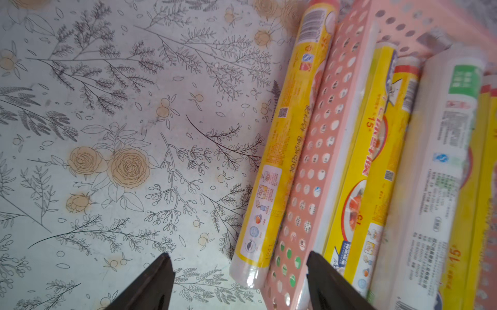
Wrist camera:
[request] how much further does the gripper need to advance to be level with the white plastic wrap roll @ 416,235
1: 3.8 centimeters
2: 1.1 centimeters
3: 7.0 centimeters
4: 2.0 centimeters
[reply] 3
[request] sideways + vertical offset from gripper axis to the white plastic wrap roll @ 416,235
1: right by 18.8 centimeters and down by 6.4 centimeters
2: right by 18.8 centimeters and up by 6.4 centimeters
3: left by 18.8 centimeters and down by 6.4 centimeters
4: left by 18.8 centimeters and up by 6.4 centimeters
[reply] 1
